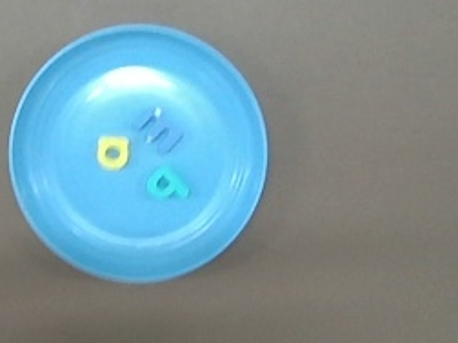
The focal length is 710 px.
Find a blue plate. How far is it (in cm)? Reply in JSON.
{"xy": [86, 225], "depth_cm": 55.4}
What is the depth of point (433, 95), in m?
0.561
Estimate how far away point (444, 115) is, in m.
0.563
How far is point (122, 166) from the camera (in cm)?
55.3
